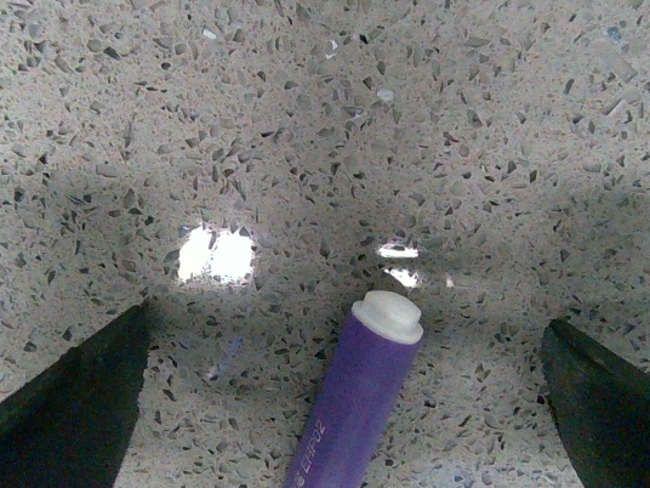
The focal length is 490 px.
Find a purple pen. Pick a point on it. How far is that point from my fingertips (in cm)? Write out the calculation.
Where the fingertips would meet: pixel (341, 322), depth ≈ 10.2 cm
Purple pen: pixel (381, 334), depth ≈ 9.5 cm
Forward = object depth − fingertip depth = 9.5 − 10.2 = -0.7 cm
Right of the fingertips ≈ 0.7 cm
Down from the fingertips ≈ 0.1 cm
Distance = √(forward² + right² + down²) = √((-0.7)² + 0.7² + 0.1²) = 1.0 cm
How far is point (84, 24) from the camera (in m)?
0.096
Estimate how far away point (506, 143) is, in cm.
10.1
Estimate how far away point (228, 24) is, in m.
0.096
